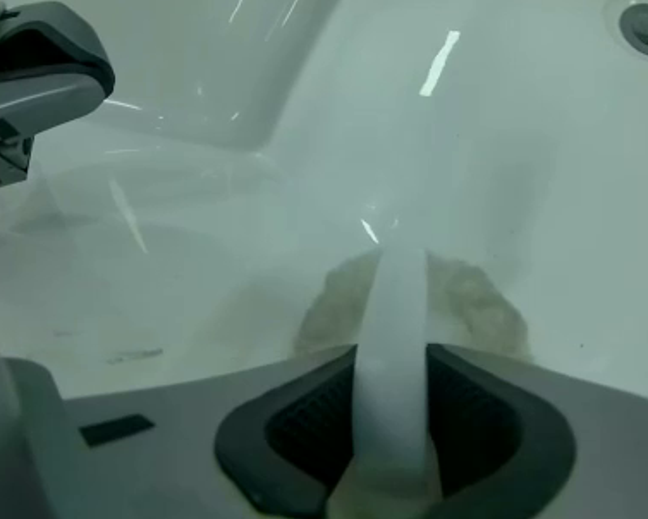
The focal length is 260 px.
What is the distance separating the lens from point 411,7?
0.707 feet

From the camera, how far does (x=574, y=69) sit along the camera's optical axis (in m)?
0.11

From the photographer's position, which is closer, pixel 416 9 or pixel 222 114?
pixel 416 9

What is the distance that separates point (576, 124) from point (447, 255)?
156mm

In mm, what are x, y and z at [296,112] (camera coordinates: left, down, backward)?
(51, -214, -360)

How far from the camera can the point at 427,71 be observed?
0.689 ft

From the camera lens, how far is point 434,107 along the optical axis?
0.21 metres

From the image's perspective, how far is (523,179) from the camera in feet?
0.51

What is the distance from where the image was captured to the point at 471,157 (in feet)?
0.61

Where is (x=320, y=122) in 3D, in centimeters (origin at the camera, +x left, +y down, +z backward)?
(1.2, -17.9, -32.4)

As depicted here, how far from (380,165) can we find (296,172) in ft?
0.47

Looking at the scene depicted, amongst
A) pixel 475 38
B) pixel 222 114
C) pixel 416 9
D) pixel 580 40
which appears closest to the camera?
pixel 580 40

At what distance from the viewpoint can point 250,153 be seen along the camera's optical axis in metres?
0.43

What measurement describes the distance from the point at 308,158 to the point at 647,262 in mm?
377

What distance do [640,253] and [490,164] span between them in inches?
5.48

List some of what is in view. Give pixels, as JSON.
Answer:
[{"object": "cloth", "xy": [476, 306]}]

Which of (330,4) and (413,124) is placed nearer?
(413,124)

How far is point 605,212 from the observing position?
0.11 meters
